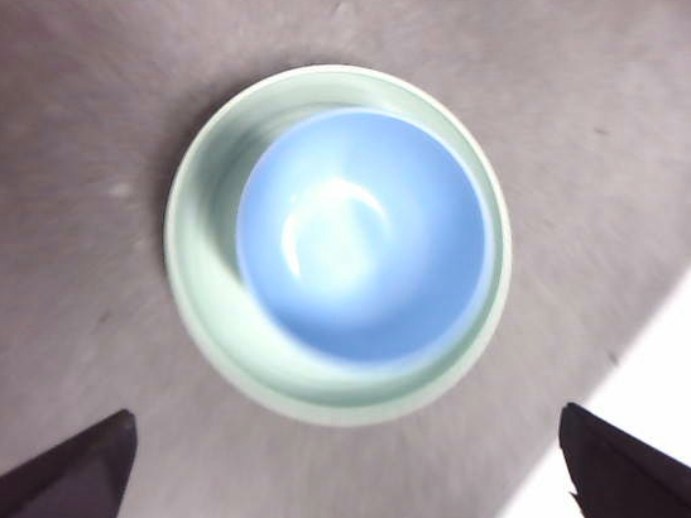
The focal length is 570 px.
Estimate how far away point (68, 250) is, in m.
0.302
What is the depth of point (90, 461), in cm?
10.3
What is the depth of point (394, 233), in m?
0.351
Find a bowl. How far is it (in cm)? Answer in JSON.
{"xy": [311, 382], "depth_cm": 32.7}
